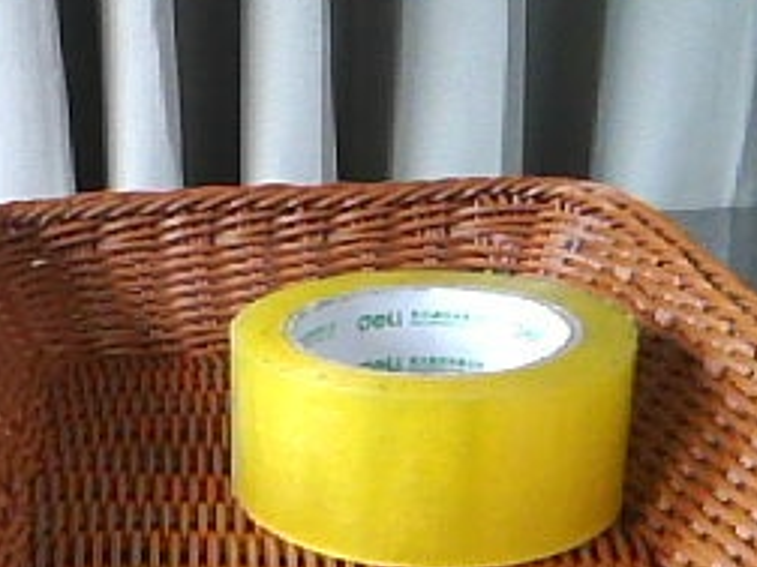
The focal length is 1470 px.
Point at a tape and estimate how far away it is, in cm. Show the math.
Position in the image: (431, 418)
Endpoints: (232, 420), (629, 420)
Span in pixels = 629 - 232 = 397 px
Physical span ~ 10.5 cm
Depth = focal length * physical span / span in pixels = 1470 * 10.5 / 397 = 38.9 cm
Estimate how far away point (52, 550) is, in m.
0.408
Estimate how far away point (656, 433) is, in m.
0.420
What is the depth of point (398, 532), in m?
0.380
